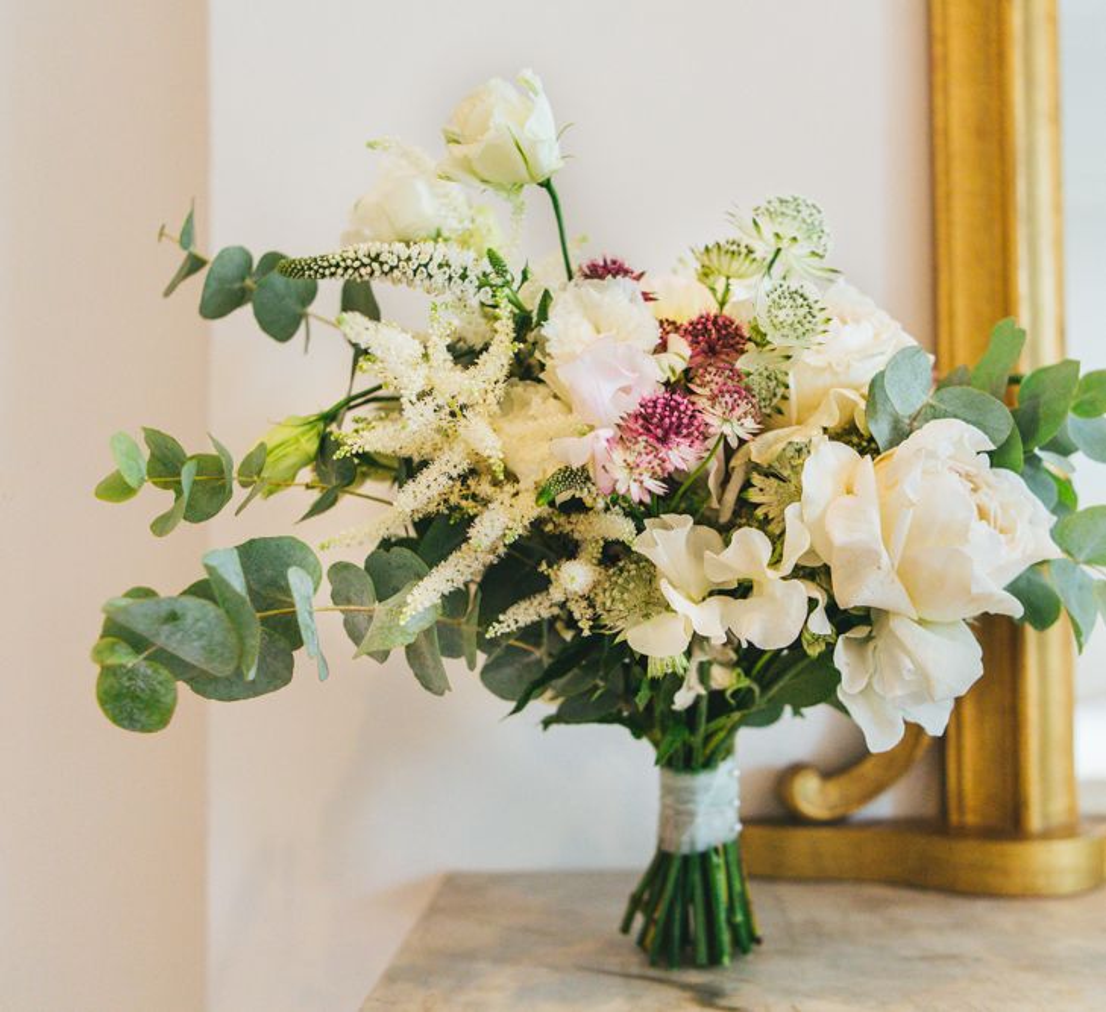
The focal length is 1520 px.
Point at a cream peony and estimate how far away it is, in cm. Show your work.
Position in the image: (917, 565)
Edge pixels: (892, 744), (935, 422)
Span in pixels = √((935 - 892)² + (744 - 422)²) = 325 px
True span ≈ 16.0 cm
Distance from the camera = focal length · true span / span in pixels = 1520 · 16.0 / 325 = 74.8 cm
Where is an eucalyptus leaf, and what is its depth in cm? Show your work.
Position in the image: (182, 630)
Edge pixels: (108, 601), (238, 653)
Span in pixels = √((238 - 108)² + (653 - 601)²) = 140 px
True span ≈ 6.5 cm
Distance from the camera = focal length · true span / span in pixels = 1520 · 6.5 / 140 = 70.6 cm
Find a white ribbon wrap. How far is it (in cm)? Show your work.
Position in the image: (698, 809)
Edge pixels: (668, 851), (732, 757)
Span in pixels = √((732 - 668)² + (851 - 757)²) = 114 px
True span ≈ 6.8 cm
Distance from the camera = focal length · true span / span in pixels = 1520 · 6.8 / 114 = 90.7 cm
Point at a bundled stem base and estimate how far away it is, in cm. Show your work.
Position in the image: (694, 908)
Edge pixels: (624, 933), (747, 882)
Span in pixels = √((747 - 624)² + (933 - 882)²) = 133 px
True span ≈ 8.0 cm
Distance from the camera = focal length · true span / span in pixels = 1520 · 8.0 / 133 = 91.4 cm
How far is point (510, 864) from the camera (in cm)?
108.8
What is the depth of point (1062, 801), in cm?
104.3
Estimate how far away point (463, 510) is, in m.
0.814
